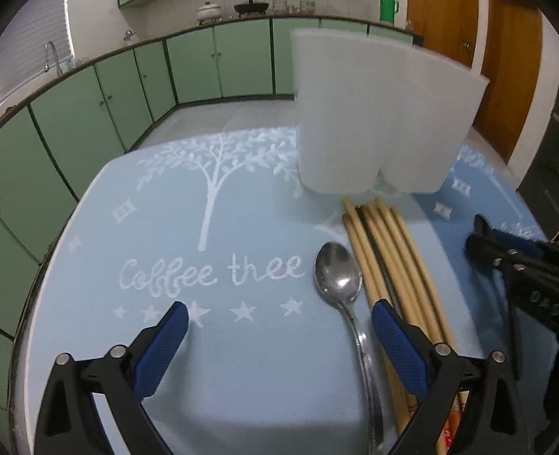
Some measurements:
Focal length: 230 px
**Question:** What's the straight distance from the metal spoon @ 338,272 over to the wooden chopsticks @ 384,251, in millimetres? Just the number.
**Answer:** 39

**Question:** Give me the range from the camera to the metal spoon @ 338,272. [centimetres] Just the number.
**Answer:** 12.7

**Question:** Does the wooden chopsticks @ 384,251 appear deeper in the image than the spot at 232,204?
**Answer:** no

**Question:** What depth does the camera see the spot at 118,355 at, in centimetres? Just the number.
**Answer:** 5.8

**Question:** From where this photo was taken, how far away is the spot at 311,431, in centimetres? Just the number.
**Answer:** 7.8

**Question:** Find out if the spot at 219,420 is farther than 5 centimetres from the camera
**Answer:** yes

